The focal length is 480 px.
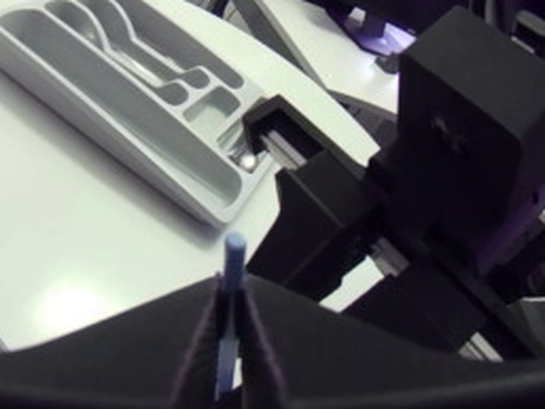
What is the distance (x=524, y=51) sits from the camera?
0.347 ft

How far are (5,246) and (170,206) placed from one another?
0.182m

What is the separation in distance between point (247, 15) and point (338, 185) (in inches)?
49.19

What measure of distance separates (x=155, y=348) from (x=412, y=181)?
0.354 ft

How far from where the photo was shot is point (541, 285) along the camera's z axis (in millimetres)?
1729

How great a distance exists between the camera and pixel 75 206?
16.57 inches

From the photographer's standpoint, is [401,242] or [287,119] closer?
[401,242]

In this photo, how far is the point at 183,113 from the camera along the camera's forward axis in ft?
1.786

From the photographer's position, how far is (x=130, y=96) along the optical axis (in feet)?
1.711

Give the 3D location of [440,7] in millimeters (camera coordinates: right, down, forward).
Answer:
(514, -576, 1293)

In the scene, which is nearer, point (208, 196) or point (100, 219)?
point (100, 219)

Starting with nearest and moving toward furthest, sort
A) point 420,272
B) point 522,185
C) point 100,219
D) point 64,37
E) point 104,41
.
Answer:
point 522,185 → point 420,272 → point 100,219 → point 64,37 → point 104,41

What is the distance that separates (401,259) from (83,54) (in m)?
0.481

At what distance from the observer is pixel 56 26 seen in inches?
19.80

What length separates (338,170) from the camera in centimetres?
16.0

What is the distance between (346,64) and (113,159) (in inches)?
31.24

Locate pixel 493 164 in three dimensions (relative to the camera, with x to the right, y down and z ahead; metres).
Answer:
(0.057, -0.009, 0.114)

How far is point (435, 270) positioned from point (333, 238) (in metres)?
0.034

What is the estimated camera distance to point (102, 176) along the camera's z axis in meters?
0.465

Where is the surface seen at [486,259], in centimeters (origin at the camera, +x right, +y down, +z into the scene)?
(6.9, 1.9, 14.3)

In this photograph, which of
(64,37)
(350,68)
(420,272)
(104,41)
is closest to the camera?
(420,272)

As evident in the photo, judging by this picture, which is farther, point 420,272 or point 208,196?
point 208,196

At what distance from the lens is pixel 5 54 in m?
0.453
